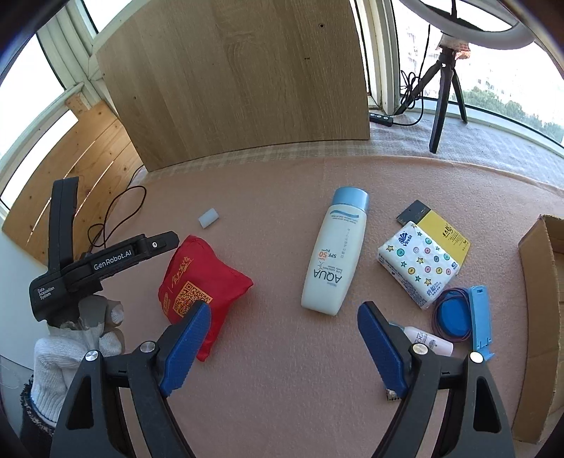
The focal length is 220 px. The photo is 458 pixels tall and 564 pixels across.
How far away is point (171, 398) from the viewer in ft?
0.612

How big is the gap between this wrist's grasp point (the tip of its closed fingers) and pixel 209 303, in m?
0.098

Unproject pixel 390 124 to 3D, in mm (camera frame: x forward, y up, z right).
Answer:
(325, 223, 200)

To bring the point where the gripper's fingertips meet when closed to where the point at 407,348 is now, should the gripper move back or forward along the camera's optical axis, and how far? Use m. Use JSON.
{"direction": "back", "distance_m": 0.060}

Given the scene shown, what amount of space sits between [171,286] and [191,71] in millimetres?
366

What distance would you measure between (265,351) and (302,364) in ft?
0.129

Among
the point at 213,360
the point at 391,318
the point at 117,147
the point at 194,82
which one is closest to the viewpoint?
the point at 391,318

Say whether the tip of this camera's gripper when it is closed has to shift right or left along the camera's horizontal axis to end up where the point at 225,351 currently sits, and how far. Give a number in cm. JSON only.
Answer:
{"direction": "left", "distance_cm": 6.3}

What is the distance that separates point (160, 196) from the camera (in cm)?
40.3

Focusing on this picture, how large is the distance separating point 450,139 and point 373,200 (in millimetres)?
240

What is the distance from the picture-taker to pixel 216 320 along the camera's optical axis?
7.84 inches

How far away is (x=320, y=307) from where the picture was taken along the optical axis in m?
0.192

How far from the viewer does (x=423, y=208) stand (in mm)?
226

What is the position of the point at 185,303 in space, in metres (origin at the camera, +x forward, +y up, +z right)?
(0.195, -0.059, -0.096)

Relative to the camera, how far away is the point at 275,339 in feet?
0.661

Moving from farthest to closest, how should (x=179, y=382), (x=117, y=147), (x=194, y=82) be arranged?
(x=117, y=147), (x=194, y=82), (x=179, y=382)

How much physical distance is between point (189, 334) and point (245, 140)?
14.96 inches

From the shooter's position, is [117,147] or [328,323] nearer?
[328,323]

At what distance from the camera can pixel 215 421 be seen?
0.543ft

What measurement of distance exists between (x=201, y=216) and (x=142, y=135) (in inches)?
12.49

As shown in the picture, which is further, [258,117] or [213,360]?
[258,117]

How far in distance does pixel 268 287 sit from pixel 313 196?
0.133 metres

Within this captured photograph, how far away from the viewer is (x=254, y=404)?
0.557 feet

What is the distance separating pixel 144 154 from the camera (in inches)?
17.65

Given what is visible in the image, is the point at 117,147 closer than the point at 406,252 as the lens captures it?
No

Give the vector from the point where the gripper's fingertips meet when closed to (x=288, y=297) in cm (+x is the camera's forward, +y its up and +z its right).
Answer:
(9.3, -1.8, 0.4)

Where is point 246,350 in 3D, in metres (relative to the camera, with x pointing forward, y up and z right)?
(0.203, -0.109, -0.038)
